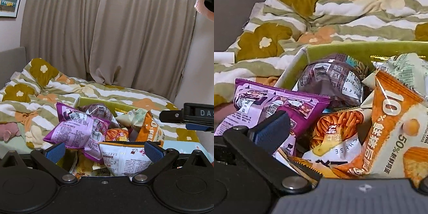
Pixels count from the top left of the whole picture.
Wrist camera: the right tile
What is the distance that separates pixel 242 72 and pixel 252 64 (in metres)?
0.051

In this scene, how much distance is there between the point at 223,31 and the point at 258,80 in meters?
0.536

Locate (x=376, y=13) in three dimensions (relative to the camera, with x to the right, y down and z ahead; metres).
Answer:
(0.240, -0.413, 0.983)

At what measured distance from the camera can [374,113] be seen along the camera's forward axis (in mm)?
215

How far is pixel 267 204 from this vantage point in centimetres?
5.6

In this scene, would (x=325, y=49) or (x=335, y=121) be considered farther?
(x=325, y=49)

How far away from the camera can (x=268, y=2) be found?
1211mm

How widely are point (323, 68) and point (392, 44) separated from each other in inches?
4.82

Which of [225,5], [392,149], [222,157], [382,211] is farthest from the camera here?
[225,5]

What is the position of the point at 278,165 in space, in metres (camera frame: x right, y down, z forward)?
(-0.014, 0.019, 0.076)

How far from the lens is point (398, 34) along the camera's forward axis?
859 mm

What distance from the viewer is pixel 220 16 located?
3.876 ft

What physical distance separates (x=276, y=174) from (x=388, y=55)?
0.339 m

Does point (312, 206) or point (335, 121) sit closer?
point (312, 206)

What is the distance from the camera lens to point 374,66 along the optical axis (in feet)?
1.149

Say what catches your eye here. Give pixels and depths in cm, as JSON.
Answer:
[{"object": "dark maroon pack", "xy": [329, 77], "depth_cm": 32.8}, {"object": "purple bag", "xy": [283, 104], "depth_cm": 28.1}, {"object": "green inner wall", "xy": [361, 50], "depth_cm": 38.6}]

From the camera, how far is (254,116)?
0.866 feet

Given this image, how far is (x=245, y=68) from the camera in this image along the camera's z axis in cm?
88.9
